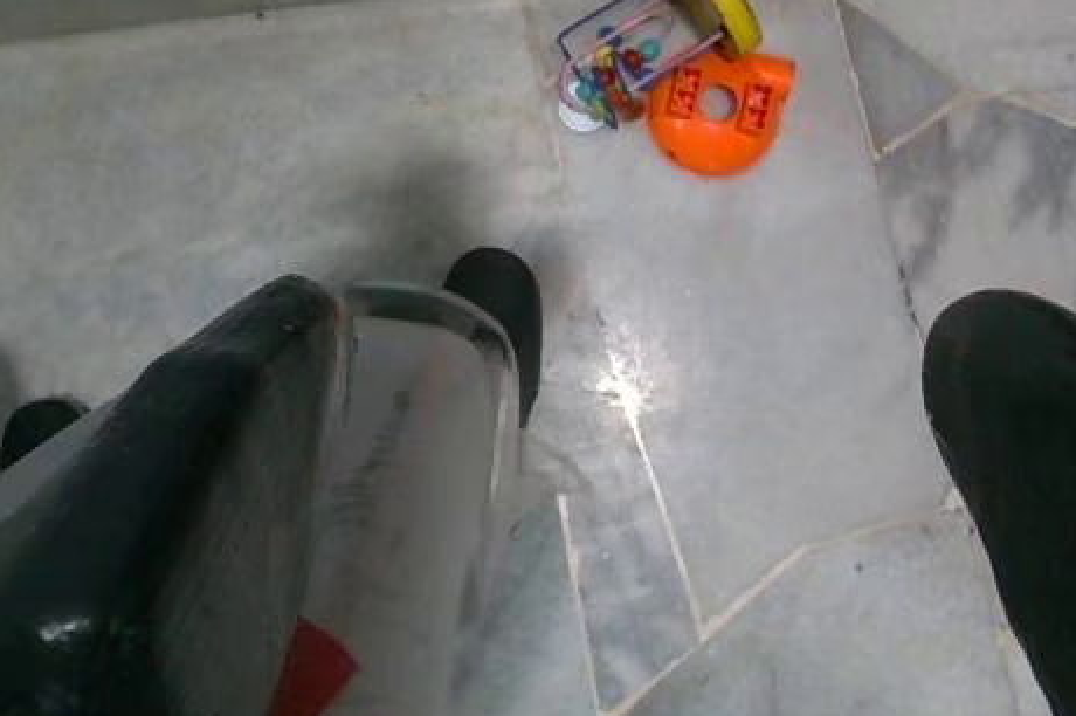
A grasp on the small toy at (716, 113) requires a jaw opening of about 8.8 cm.
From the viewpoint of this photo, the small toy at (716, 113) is 63.6 cm away.
